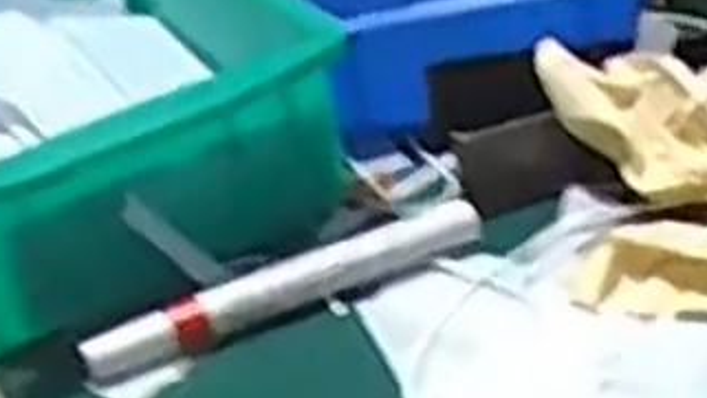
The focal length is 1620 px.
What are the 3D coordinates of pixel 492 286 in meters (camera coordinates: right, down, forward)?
(0.049, 0.031, 0.567)

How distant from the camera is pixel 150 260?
0.591m

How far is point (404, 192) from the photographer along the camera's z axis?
0.618 meters

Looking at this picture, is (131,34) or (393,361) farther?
(131,34)

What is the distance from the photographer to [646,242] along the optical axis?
0.545 m

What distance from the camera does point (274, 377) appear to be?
0.548 metres

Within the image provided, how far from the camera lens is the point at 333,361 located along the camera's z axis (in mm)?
544

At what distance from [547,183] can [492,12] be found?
0.080 meters

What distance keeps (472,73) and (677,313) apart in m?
0.159

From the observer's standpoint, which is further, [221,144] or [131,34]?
[131,34]

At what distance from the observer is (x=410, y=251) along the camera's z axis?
57.3cm

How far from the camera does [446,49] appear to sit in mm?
647

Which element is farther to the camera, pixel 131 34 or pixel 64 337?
pixel 131 34

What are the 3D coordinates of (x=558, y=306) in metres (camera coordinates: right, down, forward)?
(0.070, 0.037, 0.550)

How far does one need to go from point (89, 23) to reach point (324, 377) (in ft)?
0.790

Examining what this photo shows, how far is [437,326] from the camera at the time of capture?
0.552m

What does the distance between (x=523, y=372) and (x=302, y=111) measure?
130 millimetres

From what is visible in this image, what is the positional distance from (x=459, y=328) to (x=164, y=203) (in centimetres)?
11.2

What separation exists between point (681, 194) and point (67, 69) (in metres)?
0.274

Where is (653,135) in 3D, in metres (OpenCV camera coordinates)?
(0.110, -0.024, 0.590)

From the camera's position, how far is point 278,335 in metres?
0.563
